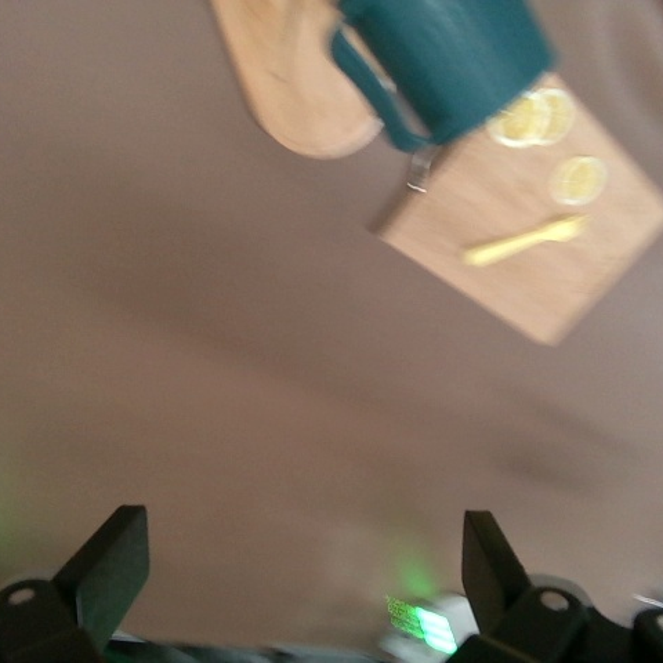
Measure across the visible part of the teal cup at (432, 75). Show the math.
True size ≈ 10.1 cm
Endpoints: (347, 75), (539, 75)
Apparent size = 539 − 347 = 192 px
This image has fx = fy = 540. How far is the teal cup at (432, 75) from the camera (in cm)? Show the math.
Depth = focal length × true size / apparent size = 540 × 10.1 / 192 = 28.4 cm
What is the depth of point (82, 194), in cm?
50.2
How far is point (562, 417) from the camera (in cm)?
90.0
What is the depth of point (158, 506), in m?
0.751
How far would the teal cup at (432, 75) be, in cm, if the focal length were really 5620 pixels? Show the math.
Depth = focal length × true size / apparent size = 5620 × 10.1 / 192 = 295.6 cm
